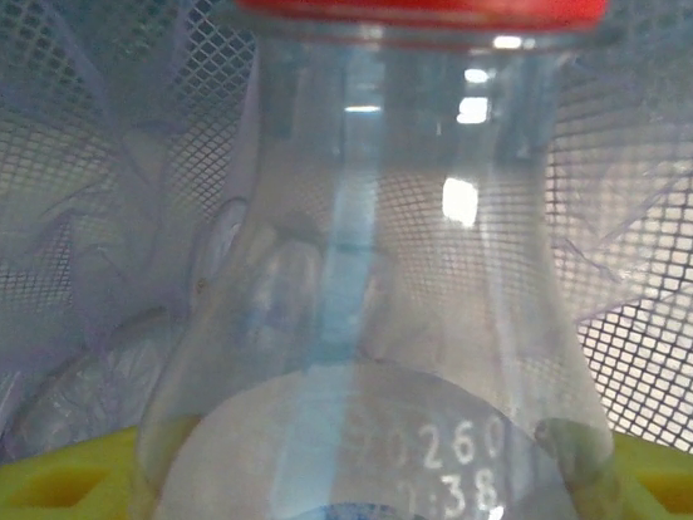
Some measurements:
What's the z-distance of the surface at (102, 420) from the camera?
24.9cm
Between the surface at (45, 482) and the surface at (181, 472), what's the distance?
2.3cm
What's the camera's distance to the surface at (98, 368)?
25.4cm
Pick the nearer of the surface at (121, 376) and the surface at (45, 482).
the surface at (45, 482)
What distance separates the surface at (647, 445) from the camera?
7.5cm
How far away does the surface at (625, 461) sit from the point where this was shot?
7.0cm
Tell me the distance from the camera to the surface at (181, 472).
6.3cm
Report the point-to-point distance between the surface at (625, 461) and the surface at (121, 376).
24.6cm
